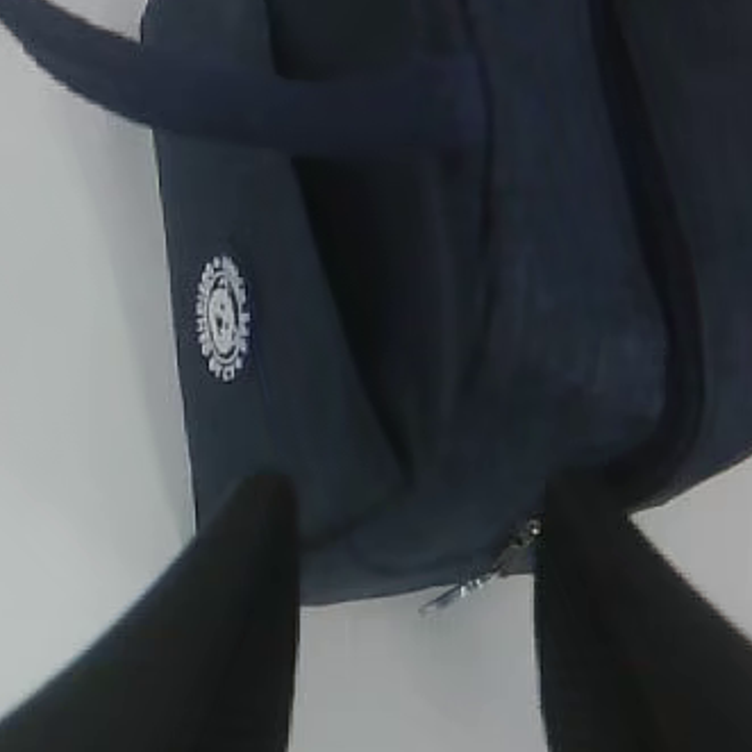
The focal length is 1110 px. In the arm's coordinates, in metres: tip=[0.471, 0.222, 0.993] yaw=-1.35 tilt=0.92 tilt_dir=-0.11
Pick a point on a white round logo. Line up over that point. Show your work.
White round logo: pixel (221, 287)
Spot straight below the gripper: (79, 739)
Offset right in the image ≈ 0.012 m
Offset up in the image ≈ 0.110 m
Image right, in the arm's axes = (cos(yaw), sin(yaw)) = (cos(-1.35), sin(-1.35)) = (0.219, -0.976)
Image up, in the arm's axes = (-sin(yaw), cos(yaw)) = (0.976, 0.219)
Move = offset right * image right + offset up * image up = 0.012 * (0.219, -0.976) + 0.110 * (0.976, 0.219) = (0.110, 0.012) m
Goal = tip + move = (0.471, 0.222) + (0.110, 0.012) = (0.581, 0.234) m
Distance to move = sqrt(0.110^2 + 0.012^2) = 0.111 m
Lined up before the move (within 0.02 m)? 0.111 >= 0.02, so no
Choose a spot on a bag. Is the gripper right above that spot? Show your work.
Bag: pixel (528, 207)
Spot straight below the gripper: (79, 739)
Offset right in the image ≈ 0.041 m
Offset up in the image ≈ 0.079 m
Image right, in the arm's axes = (cos(yaw), sin(yaw)) = (cos(-1.35), sin(-1.35)) = (0.219, -0.976)
Image up, in the arm's axes = (-sin(yaw), cos(yaw)) = (0.976, 0.219)
Move = offset right * image right + offset up * image up = 0.041 * (0.219, -0.976) + 0.079 * (0.976, 0.219) = (0.086, -0.023) m
Goal = tip + move = (0.471, 0.222) + (0.086, -0.023) = (0.557, 0.199) m
Distance to move = sqrt(0.086^2 + (-0.023)^2) = 0.089 m
Lined up (within 0.02 m)? 0.089 >= 0.02, so no
